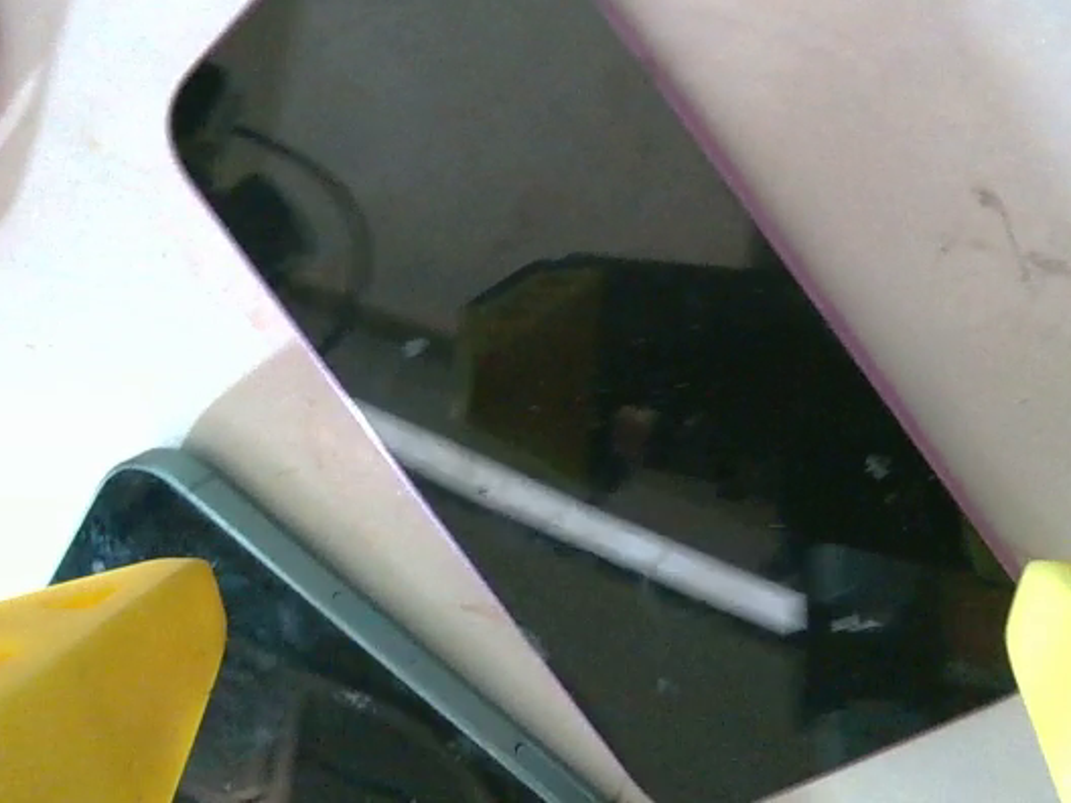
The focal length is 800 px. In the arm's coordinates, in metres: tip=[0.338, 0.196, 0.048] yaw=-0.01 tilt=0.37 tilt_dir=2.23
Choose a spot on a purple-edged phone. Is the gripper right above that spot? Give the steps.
Purple-edged phone: pixel (568, 357)
Going straight down, the gripper lands at: (657, 508)
Error right in the image: about -0.013 m
Error up in the image: about 0.023 m
Image right, in the arm's axes = (cos(yaw), sin(yaw)) = (cos(-0.01), sin(-0.01)) = (1.000, -0.010)
Image up, in the arm's axes = (-sin(yaw), cos(yaw)) = (0.010, 1.000)
Move = error right * image right + error up * image up = -0.013 * (1.000, -0.010) + 0.023 * (0.010, 1.000) = (-0.013, 0.023) m
Target = tip + move = (0.338, 0.196) + (-0.013, 0.023) = (0.325, 0.219) m
Distance to move = sqrt((-0.013)^2 + 0.023^2) = 0.026 m
Lined up (within 0.02 m)? 0.026 >= 0.02, so no
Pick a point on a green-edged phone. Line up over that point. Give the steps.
Green-edged phone: pixel (264, 641)
Going straight down, the gripper lands at: (657, 508)
Error right in the image: about -0.070 m
Error up in the image: about -0.033 m
Image right, in the arm's axes = (cos(yaw), sin(yaw)) = (cos(-0.01), sin(-0.01)) = (1.000, -0.010)
Image up, in the arm's axes = (-sin(yaw), cos(yaw)) = (0.010, 1.000)
Move = error right * image right + error up * image up = -0.070 * (1.000, -0.010) + (-0.033) * (0.010, 1.000) = (-0.070, -0.032) m
Target = tip + move = (0.338, 0.196) + (-0.070, -0.032) = (0.268, 0.164) m
Distance to move = sqrt((-0.070)^2 + (-0.032)^2) = 0.077 m
Already lined up (within 0.02 m)? 0.077 >= 0.02, so no
